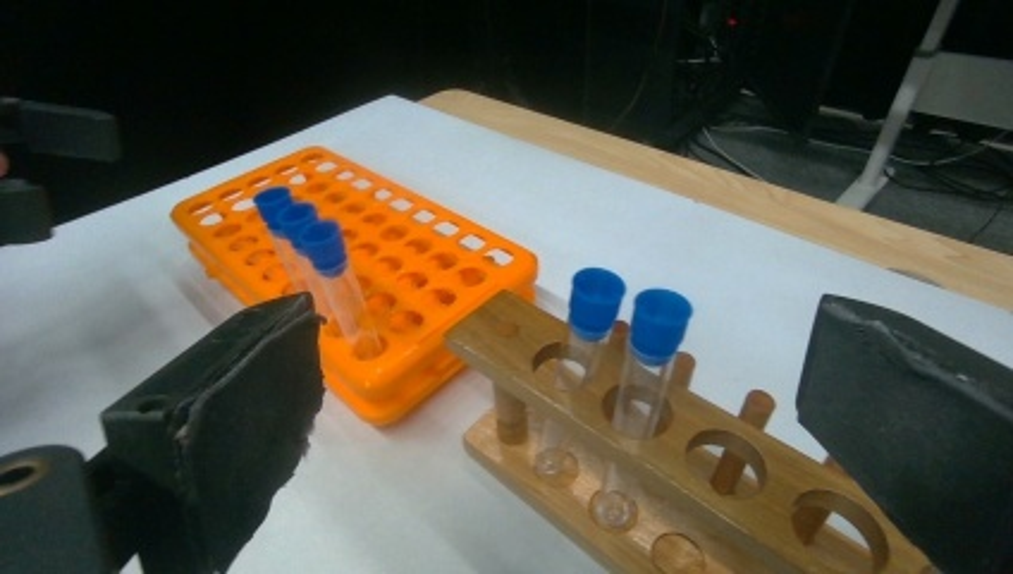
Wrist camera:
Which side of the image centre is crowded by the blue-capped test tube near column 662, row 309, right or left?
Right.
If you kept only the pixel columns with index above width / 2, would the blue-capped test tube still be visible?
Yes.
